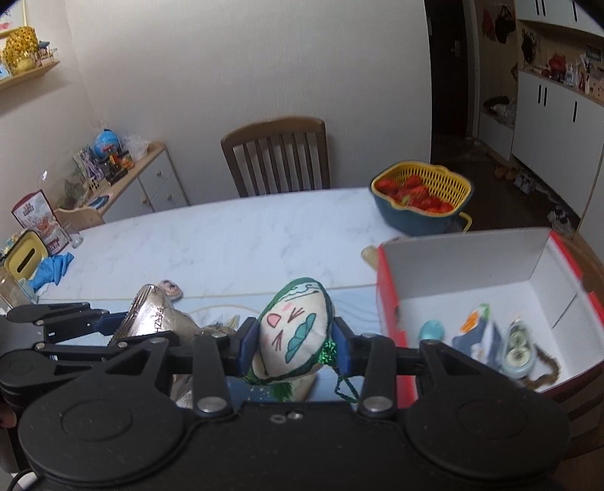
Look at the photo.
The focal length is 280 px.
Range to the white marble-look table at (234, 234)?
It's about 0.570 m away.
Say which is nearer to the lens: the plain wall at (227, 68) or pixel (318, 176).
That's the plain wall at (227, 68).
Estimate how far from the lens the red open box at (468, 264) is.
It's 0.333 m away.
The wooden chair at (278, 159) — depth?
About 1.224 m.
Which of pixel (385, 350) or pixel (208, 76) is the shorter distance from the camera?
Looks like pixel (385, 350).
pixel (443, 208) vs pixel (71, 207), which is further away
The farther one is pixel (71, 207).
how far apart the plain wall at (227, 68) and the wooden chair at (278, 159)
approx 0.484 m
